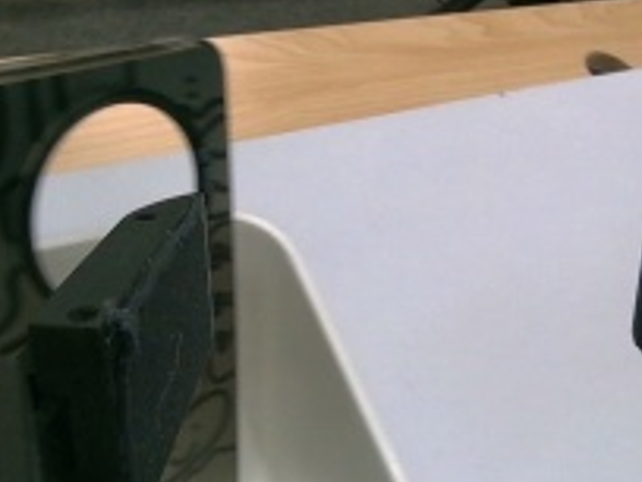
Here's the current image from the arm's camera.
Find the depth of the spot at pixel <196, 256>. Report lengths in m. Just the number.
0.095
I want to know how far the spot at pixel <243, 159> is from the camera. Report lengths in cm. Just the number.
35.8
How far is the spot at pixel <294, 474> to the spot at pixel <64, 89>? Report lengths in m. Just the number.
0.149
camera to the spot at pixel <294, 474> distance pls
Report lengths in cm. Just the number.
23.4
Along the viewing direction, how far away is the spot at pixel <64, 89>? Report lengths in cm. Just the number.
14.3
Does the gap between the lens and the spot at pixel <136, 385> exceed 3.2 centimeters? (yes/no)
yes
